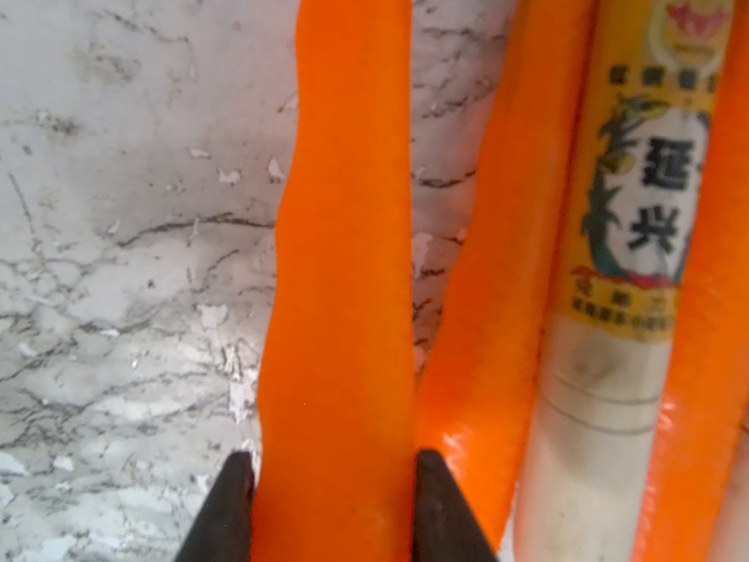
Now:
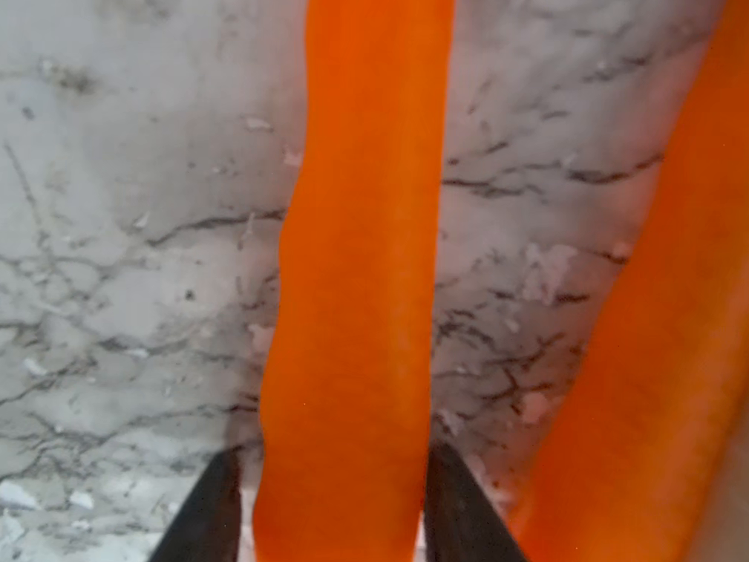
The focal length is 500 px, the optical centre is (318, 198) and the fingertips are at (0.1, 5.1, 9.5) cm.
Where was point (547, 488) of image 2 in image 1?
[425, 416]
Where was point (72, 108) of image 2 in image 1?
[61, 146]
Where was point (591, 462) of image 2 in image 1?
[449, 388]
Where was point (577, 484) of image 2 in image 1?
[442, 407]
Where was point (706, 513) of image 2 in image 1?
[532, 417]
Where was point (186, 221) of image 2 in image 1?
[147, 227]
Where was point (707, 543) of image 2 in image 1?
[532, 440]
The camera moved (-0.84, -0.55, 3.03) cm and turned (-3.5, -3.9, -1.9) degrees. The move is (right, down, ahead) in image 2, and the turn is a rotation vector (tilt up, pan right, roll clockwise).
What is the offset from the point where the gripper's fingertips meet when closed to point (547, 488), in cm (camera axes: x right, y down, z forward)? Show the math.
Match in image 1: (425, 416)
Lens distortion: small
With the camera's turn undone = (425, 416) rotated by (3.5, 3.9, 1.9) degrees = (451, 388)
Parallax in y = 388 - 488 = -100 px
Pixels from centre = 388 - 198 = 190 px
Depth = (focal length * move down - pixels from centre * move ahead) / parallax = (500 * (-0.55) - 190 * 3.03) / (-100) = (-275 - 575.7) / (-100) = -850.7 / (-100) = 8.5 cm
Right of the camera: about 3.9 cm
Down from the camera: about 4.6 cm
Offset = (right, down, depth) - fingertips = (3.9, 4.6, 8.5) - (0.1, 5.1, 9.5) = (3.8, -0.5, -1.0) cm
Would closing now pinch that exact spot? maybe
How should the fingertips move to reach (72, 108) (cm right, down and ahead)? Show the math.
Match in image 1: (61, 146)
Lens distortion: small
With the camera's turn undone = (61, 146) rotated by (3.5, 3.9, 1.9) degrees = (103, 109)
Parallax in x = 103 - 72 = 31 px
Pixels from centre = 103 - 318 = -215 px
Depth = (focal length * move right - pixels from centre * move ahead) / parallax = (500 * (-0.84) - (-215) * 3.03) / 31 = (-420 - (-651.45)) / 31 = 231.45 / 31 = 7.5 cm
Right of the camera = (x - centre x) * depth / focal length = (72 - 318) * 7.5 / 500 = -3.7 cm
Down from the camera = (y - centre y) * depth / focal length = (108 - 198) * 7.5 / 500 = -1.4 cm
Offset = (right, down, depth) - fingertips = (-3.7, -1.4, 7.5) - (0.1, 5.1, 9.5) = (-3.8, -6.5, -2.0) cm
Would closing now pinch that exact spot? no
